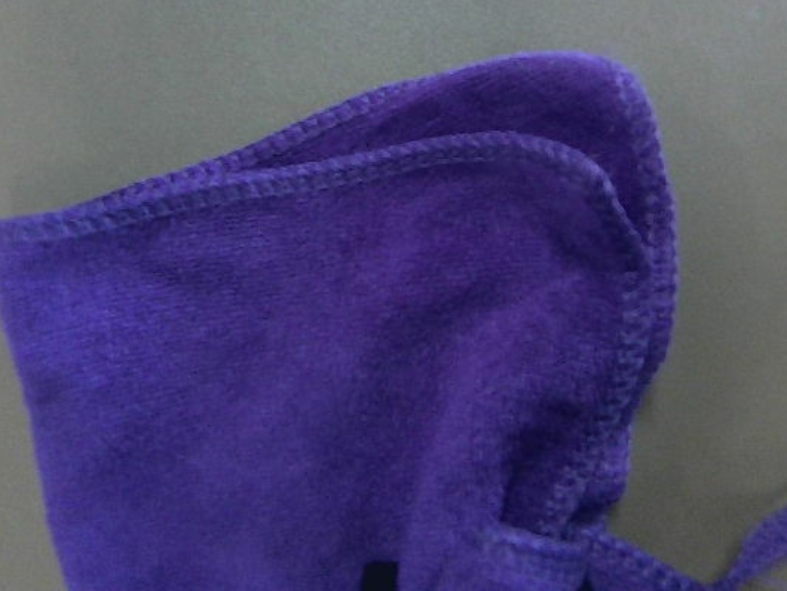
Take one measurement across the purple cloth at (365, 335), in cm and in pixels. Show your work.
Actual size ≈ 14.6 cm
Endpoints: (14, 358), (672, 316)
Apparent size = sqrt((672 - 14)^2 + (358 - 316)^2) = 659 px
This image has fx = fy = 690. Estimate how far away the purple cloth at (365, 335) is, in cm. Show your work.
Depth = focal length * actual size / apparent size = 690 * 14.6 / 659 = 15.3 cm
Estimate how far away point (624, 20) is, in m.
0.160
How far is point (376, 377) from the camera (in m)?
0.155
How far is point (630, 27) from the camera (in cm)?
16.0
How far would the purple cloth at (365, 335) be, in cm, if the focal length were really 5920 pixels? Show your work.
Depth = focal length * actual size / apparent size = 5920 * 14.6 / 659 = 131.2 cm
